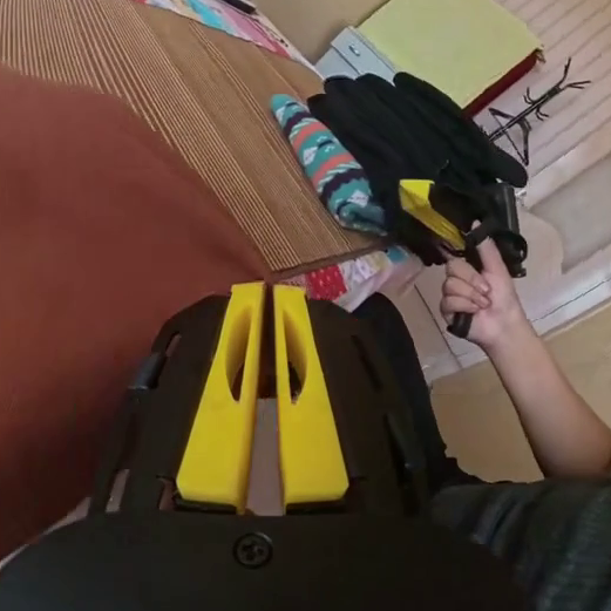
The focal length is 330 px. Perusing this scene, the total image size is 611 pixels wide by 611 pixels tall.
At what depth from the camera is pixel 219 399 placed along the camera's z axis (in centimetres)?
7.8

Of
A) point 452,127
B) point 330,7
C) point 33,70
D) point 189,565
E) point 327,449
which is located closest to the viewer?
point 189,565

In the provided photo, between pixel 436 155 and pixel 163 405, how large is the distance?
0.61 m

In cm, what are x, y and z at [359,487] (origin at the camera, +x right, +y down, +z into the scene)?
(1.2, 3.8, 6.4)

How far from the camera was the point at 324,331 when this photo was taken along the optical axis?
0.10 m

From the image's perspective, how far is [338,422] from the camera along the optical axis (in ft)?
0.25

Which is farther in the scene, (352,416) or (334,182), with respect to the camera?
(334,182)

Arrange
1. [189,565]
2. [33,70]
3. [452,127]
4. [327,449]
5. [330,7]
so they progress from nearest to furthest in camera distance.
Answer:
[189,565] → [327,449] → [33,70] → [452,127] → [330,7]

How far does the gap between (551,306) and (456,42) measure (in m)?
1.82

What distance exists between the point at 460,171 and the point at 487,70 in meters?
1.70

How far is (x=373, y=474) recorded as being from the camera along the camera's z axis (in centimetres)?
6.6

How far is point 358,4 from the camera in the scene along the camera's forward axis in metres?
1.56

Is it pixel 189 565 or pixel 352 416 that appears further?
pixel 352 416

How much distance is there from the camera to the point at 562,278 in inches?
74.17

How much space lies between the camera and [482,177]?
1.739 ft

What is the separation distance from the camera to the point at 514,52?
137.1 cm

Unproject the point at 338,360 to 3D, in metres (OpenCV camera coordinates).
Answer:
(0.009, 0.016, 0.093)

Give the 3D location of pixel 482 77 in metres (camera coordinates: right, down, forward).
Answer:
(1.089, -1.316, 1.528)

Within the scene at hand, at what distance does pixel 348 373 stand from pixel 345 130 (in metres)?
0.60

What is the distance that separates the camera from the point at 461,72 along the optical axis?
1.57 m

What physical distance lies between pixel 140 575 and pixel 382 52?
7.955 ft
